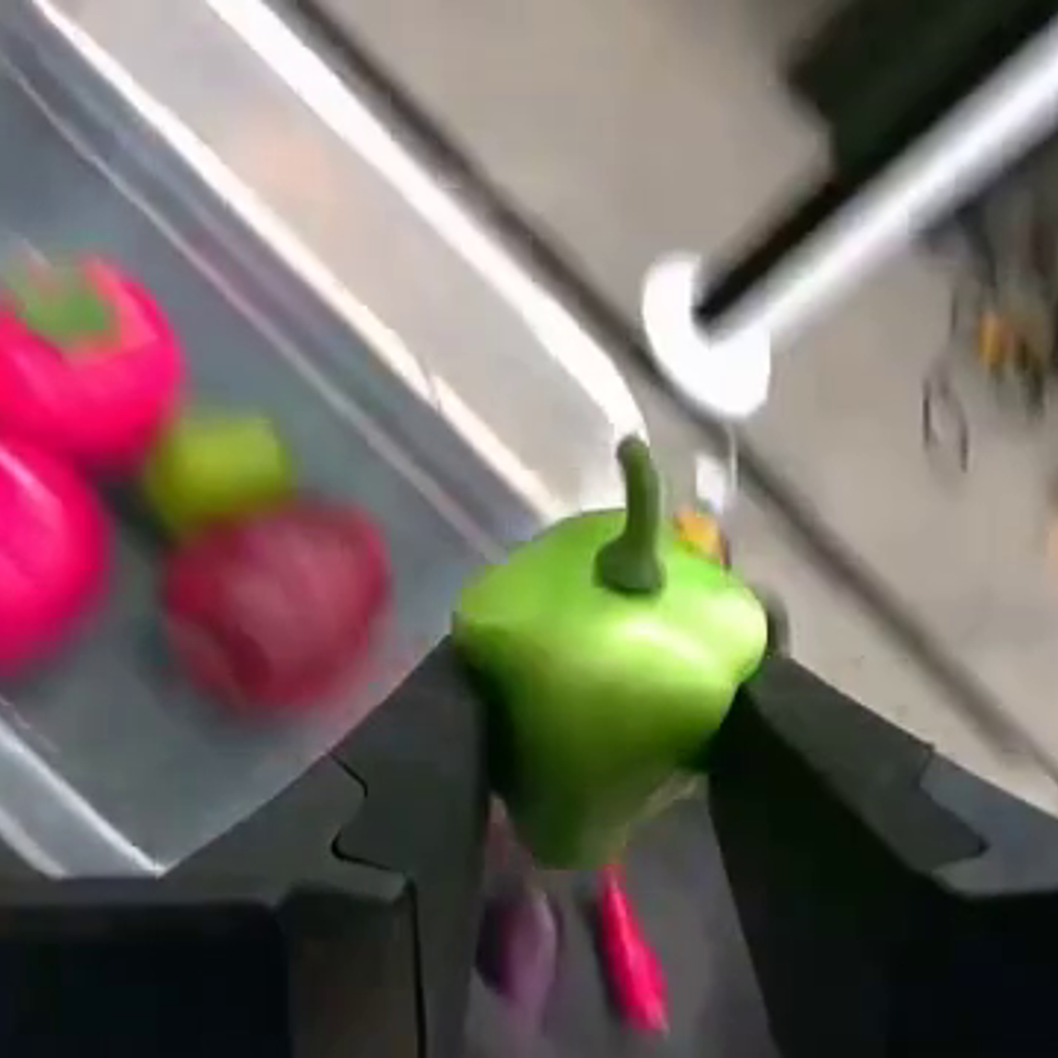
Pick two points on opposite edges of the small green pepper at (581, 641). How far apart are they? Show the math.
Actual size ≈ 2.9 cm
Edges: (507, 560), (700, 770)
Size in pixels = √((700 - 507)² + (770 - 560)²) = 285 px
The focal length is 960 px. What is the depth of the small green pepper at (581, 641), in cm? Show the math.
Depth = focal length · actual size / size in pixels = 960 · 2.9 / 285 = 9.8 cm
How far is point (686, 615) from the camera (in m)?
0.095
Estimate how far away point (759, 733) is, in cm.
8.5
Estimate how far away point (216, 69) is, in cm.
27.7
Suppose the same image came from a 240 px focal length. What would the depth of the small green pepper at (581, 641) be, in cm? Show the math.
Depth = focal length · actual size / size in pixels = 240 · 2.9 / 285 = 2.4 cm
